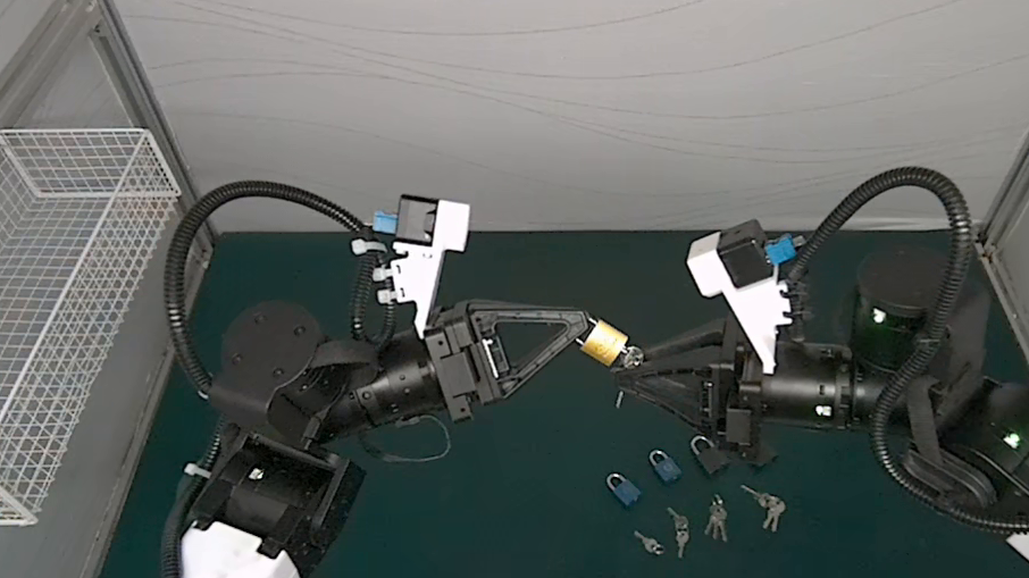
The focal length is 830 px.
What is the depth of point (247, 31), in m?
1.010
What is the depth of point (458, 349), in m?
0.517
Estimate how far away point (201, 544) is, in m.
0.490
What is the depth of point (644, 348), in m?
0.580
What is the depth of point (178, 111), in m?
1.101
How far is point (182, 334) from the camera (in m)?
0.451
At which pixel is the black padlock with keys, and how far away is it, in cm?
(713, 460), 100.0 cm
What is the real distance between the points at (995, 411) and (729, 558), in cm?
49.8
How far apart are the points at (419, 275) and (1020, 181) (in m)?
0.988
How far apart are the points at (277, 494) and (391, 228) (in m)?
0.181
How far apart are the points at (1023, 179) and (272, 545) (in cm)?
111.9
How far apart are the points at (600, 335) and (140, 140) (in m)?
0.486
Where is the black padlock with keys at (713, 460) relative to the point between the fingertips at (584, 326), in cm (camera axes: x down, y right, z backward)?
16.9, 16.3, -43.0
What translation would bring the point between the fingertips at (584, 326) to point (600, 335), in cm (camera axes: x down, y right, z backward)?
0.6, 1.1, -0.1
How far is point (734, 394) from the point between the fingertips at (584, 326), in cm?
11.3
